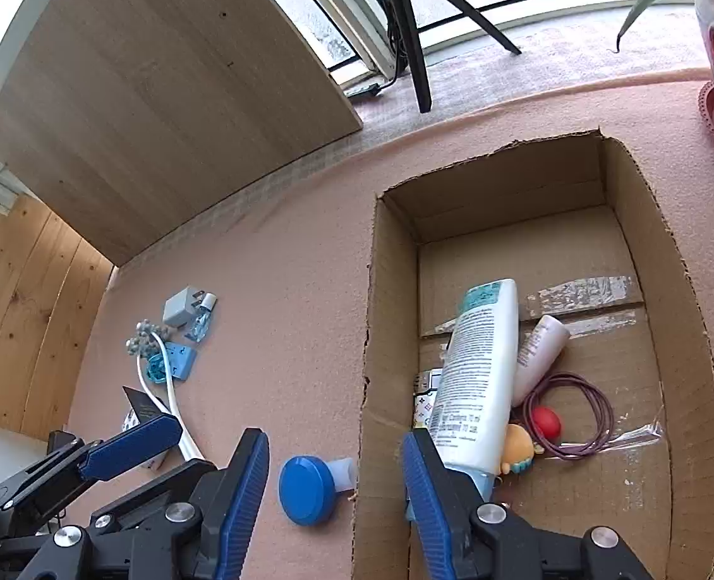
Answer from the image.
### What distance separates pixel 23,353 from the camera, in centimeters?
roughly 50.2 cm

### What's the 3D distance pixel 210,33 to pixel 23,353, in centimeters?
roughly 60.6 cm

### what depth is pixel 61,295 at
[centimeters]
roughly 59.2 cm

